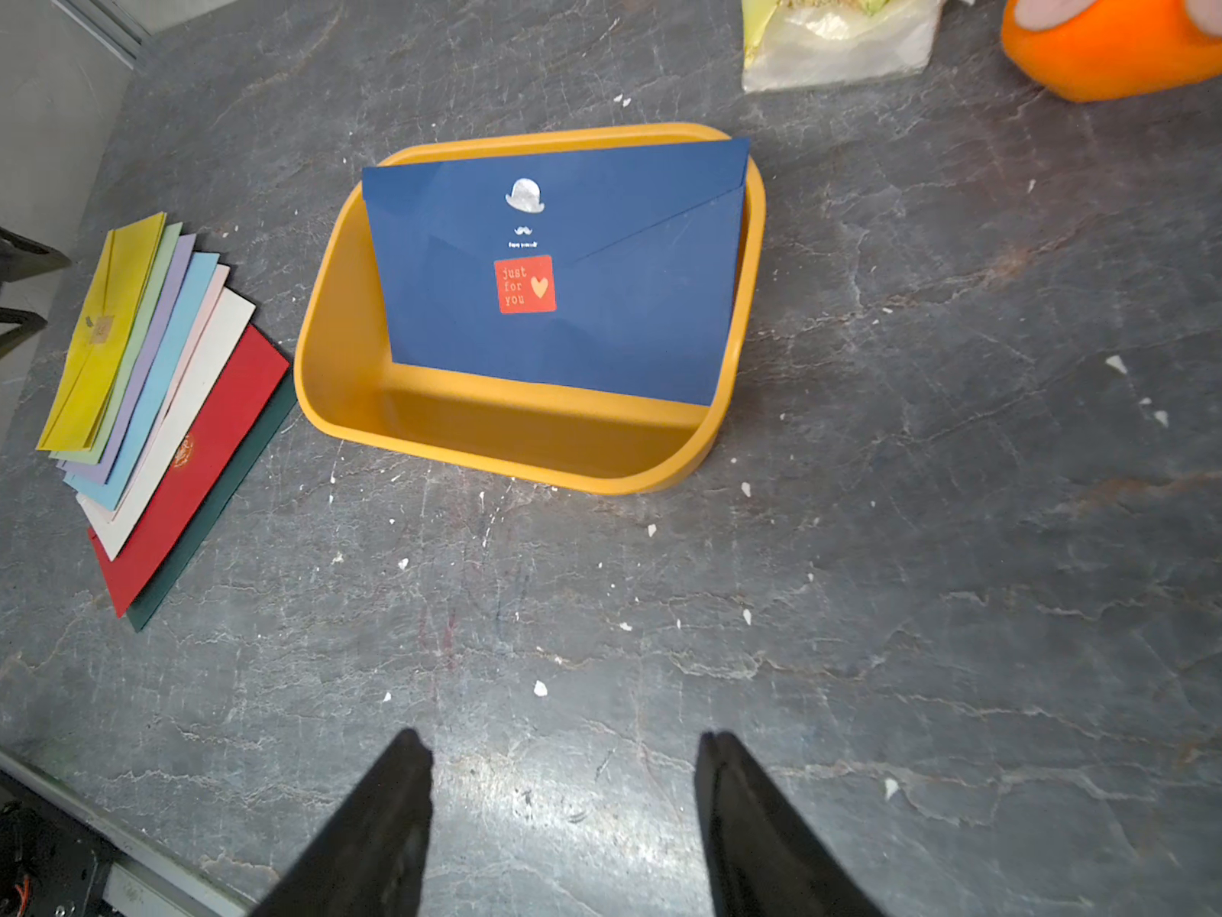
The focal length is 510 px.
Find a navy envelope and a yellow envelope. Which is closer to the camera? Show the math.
Navy envelope: at (631, 215), depth ≈ 22.8 cm
Yellow envelope: at (111, 303), depth ≈ 49.5 cm
Depths: 22.8 < 49.5
Answer: navy envelope
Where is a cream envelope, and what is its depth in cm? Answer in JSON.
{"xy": [234, 310], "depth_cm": 42.8}
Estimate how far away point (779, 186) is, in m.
0.278
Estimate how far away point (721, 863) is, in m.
0.074
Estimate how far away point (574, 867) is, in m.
0.244
